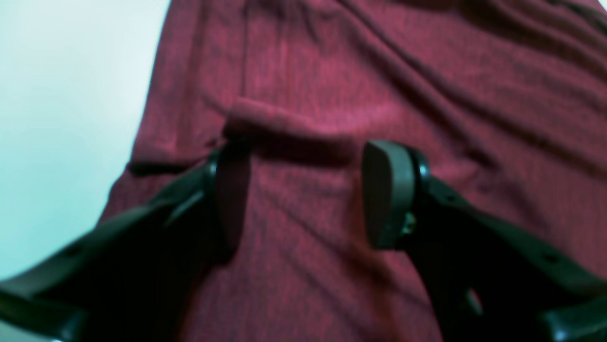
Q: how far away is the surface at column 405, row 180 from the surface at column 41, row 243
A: Approximately 14.4 centimetres.
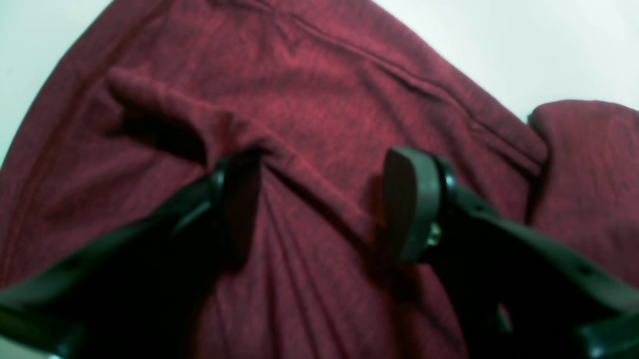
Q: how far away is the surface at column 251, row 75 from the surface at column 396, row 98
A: Approximately 7.3 centimetres.
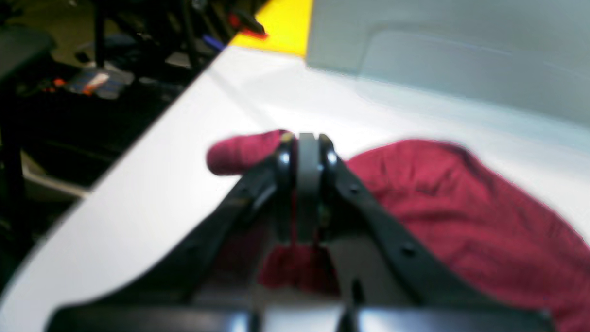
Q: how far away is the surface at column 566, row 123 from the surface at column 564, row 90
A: Approximately 7.3 centimetres.
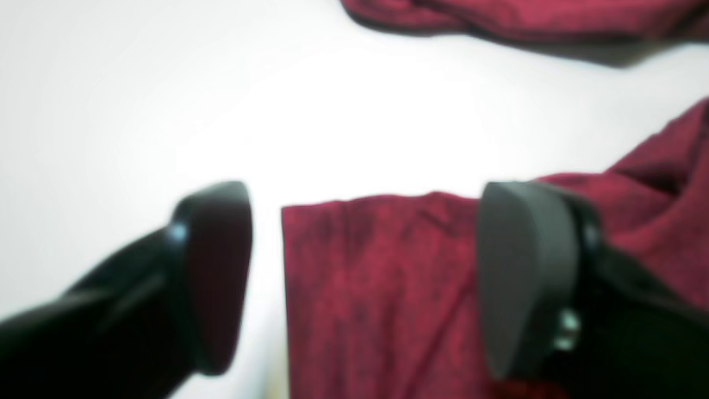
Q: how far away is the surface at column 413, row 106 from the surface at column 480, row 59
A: Approximately 3.3 centimetres.
